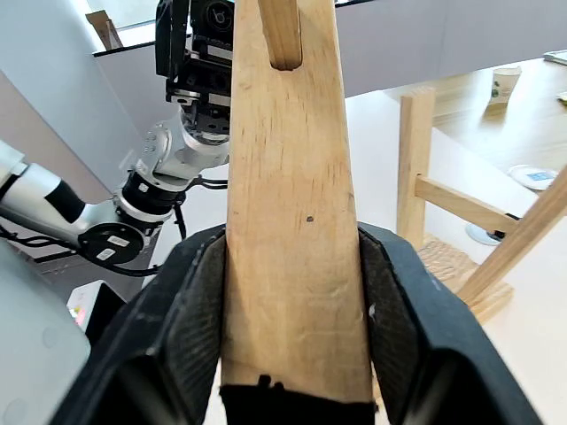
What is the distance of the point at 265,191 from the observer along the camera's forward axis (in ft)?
0.297

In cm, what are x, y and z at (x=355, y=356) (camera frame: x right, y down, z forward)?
(1.7, 3.6, 7.2)

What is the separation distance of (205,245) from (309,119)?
0.190ft

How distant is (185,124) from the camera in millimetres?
272

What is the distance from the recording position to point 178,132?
28.6cm

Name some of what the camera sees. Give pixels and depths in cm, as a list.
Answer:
- loose leg [289, 178]: 9.1 cm
- crossbar [279, 26]: 9.1 cm

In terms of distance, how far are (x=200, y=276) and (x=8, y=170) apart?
13.97 inches

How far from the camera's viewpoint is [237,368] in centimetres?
7.4

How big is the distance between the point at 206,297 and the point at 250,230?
2.6cm

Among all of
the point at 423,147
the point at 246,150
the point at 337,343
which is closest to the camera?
the point at 337,343

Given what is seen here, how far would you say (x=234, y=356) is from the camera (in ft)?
0.246

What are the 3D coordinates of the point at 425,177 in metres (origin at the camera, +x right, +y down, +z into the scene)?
(0.158, -0.050, 0.316)

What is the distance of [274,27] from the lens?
92 millimetres

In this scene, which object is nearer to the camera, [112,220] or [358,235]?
[358,235]

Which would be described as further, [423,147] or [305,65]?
[423,147]

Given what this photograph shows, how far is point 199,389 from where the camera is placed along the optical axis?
0.206 feet

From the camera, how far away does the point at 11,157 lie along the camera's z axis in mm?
287

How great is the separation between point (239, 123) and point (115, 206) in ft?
1.037
